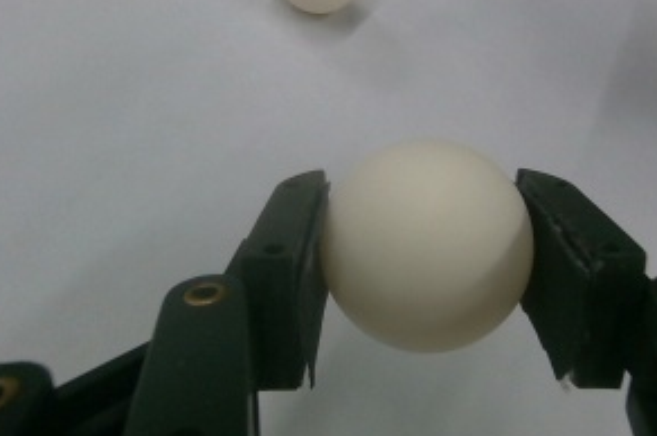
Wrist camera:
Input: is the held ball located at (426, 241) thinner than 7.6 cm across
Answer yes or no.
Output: yes
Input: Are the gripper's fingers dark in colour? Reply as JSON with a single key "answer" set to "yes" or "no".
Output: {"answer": "yes"}
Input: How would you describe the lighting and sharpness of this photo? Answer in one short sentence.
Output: The lighting is dim and soft, and the image is slightly blurry.
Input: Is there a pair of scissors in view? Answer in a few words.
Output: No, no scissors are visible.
